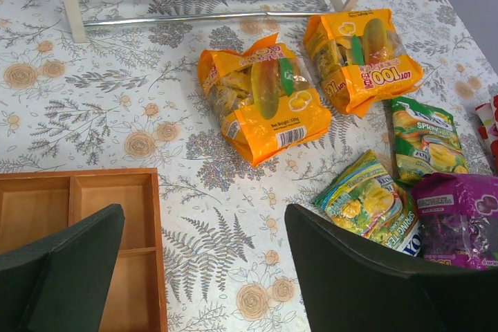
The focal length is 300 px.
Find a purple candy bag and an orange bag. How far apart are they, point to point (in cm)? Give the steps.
Purple candy bag: pixel (458, 198), depth ≈ 36.4 cm
Orange bag: pixel (270, 112), depth ≈ 37.3 cm
Gap in the image plane ≈ 25.5 cm
Depth gap = 37.3 − 36.4 = 0.9 cm
Total distance = √(gap in the image plane² + depth gap²) = √(25.5² + 0.9²) = 25.5 cm
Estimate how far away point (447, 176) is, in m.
0.379
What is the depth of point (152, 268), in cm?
32.6
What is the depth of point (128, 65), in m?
0.425
